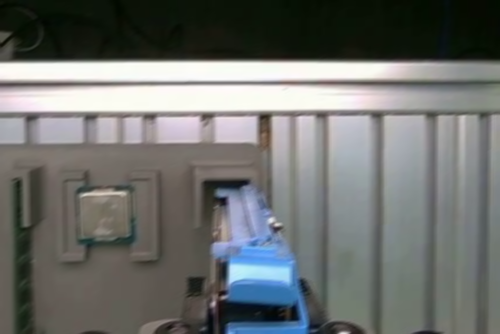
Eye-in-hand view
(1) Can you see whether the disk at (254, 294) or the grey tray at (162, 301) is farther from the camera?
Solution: the grey tray
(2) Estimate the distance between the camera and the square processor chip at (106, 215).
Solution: 29.8 centimeters
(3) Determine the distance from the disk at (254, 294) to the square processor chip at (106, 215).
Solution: 19.3 centimeters
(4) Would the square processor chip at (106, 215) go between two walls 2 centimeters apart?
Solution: no
